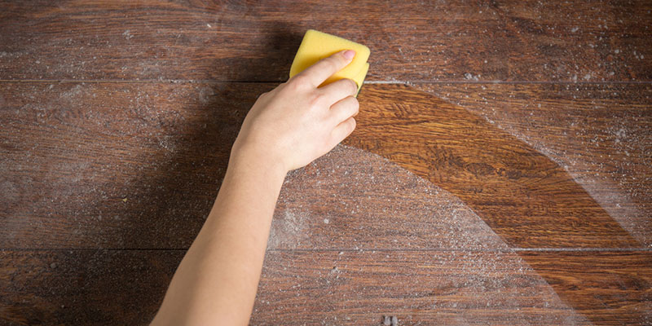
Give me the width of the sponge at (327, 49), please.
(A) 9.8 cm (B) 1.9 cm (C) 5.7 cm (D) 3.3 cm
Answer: C
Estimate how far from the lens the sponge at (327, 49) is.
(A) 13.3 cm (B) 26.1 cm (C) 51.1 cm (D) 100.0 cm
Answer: C
